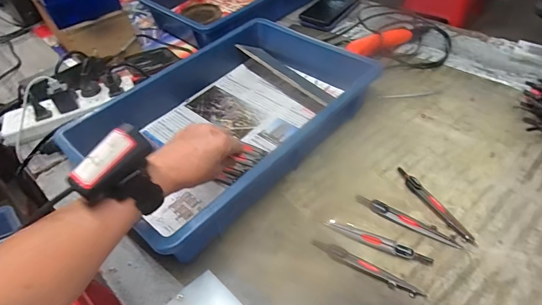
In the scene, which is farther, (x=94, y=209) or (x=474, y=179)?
(x=474, y=179)

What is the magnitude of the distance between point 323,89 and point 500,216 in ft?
1.114

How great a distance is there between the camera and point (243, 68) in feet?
2.235

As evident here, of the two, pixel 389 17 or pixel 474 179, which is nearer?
pixel 474 179

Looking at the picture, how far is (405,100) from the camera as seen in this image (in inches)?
23.29

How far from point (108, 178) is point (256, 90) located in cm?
39.2

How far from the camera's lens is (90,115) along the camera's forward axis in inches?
20.13

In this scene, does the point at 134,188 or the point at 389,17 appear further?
the point at 389,17

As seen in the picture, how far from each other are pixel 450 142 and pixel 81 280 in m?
0.511

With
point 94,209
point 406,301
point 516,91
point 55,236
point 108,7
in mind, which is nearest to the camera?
point 55,236

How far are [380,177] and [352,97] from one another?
0.126 metres

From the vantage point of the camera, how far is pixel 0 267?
0.755ft

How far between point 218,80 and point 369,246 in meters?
0.425

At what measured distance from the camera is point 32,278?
241 mm

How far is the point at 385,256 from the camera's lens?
0.395 m

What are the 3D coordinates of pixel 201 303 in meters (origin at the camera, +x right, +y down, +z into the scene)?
(-0.076, 0.165, 0.367)

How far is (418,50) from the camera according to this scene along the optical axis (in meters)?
0.683

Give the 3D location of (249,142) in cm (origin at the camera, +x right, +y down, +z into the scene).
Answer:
(-3.4, -1.6, 53.8)

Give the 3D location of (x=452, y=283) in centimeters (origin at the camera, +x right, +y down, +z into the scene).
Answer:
(20.2, 14.5, 37.3)

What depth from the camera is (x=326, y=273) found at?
15.11 inches

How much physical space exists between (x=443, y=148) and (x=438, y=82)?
0.170m

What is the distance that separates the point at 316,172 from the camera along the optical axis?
0.491 meters

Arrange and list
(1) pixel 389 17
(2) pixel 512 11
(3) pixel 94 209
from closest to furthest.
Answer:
(3) pixel 94 209
(1) pixel 389 17
(2) pixel 512 11
